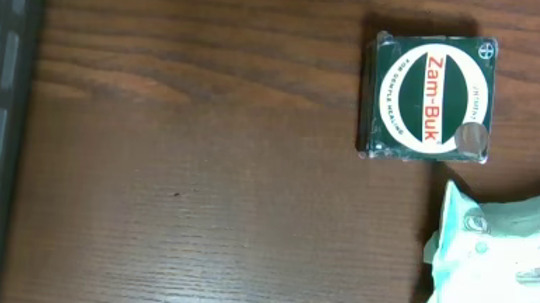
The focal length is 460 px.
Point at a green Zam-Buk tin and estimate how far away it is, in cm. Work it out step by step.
Position in the image: (428, 84)
Endpoints: (424, 158), (431, 36)
Span in the image = √((431 - 424)² + (158 - 36)²) = 122 px
True span ≈ 6.2 cm
Depth = focal length × true span / span in the image = 460 × 6.2 / 122 = 23.4 cm
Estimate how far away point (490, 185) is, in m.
0.260
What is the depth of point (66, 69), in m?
0.267
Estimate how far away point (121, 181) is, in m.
0.273
